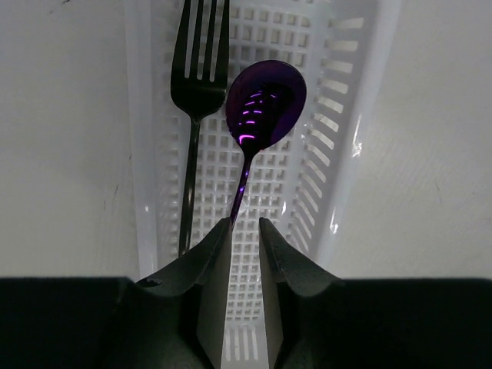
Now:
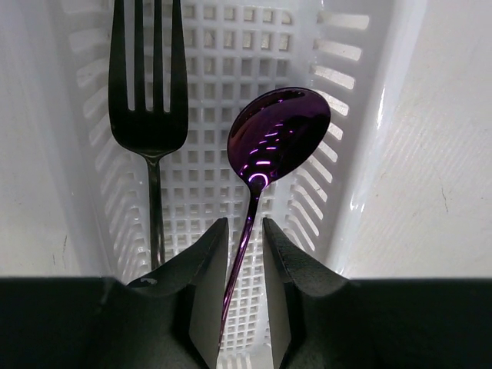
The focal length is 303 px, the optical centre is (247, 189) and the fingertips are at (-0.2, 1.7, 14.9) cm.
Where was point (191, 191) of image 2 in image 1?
[220, 154]
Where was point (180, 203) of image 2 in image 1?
[211, 164]
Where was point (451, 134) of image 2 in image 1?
[440, 129]
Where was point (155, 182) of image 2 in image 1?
[194, 143]
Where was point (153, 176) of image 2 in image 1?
[194, 137]
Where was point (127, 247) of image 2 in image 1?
[162, 201]
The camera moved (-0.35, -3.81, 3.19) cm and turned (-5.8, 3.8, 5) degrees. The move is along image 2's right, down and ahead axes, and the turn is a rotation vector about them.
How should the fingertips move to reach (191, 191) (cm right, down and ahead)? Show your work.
Same point in image 1: (220, 154)
Lens distortion: small
Corrected for the turn = (220, 154) rotated by (5.8, -3.8, -5) degrees = (195, 125)
Parallax in y = 125 - 191 = -66 px
Pixels from centre = 125 - 189 = -64 px
Depth = (focal length × move down - pixels from centre × move ahead) / parallax = (303 × (-3.81) - (-64) × 3.19) / (-66) = (-1154.43 - (-204.16)) / (-66) = -950.27 / (-66) = 14.4 cm
Right of the camera = (x - centre x) × depth / focal length = (191 - 247) × 14.4 / 303 = -2.7 cm
Down from the camera = (y - centre y) × depth / focal length = (191 - 189) × 14.4 / 303 = 0.1 cm
Offset = (right, down, depth) - fingertips = (-2.7, 0.1, 14.4) - (-0.2, 1.7, 14.9) = (-2.5, -1.6, -0.5) cm
Between the fingers? maybe
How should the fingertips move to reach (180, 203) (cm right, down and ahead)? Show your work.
Same point in image 1: (211, 164)
Lens distortion: small
Corrected for the turn = (211, 164) rotated by (5.8, -3.8, -5) degrees = (186, 137)
Parallax in y = 137 - 203 = -66 px
Pixels from centre = 137 - 189 = -52 px
Depth = (focal length × move down - pixels from centre × move ahead) / parallax = (303 × (-3.81) - (-52) × 3.19) / (-66) = (-1154.43 - (-165.88)) / (-66) = -988.55 / (-66) = 15.0 cm
Right of the camera = (x - centre x) × depth / focal length = (180 - 247) × 15.0 / 303 = -3.3 cm
Down from the camera = (y - centre y) × depth / focal length = (203 - 189) × 15.0 / 303 = 0.7 cm
Offset = (right, down, depth) - fingertips = (-3.3, 0.7, 15.0) - (-0.2, 1.7, 14.9) = (-3.1, -1.0, 0.1) cm
Between the fingers? maybe
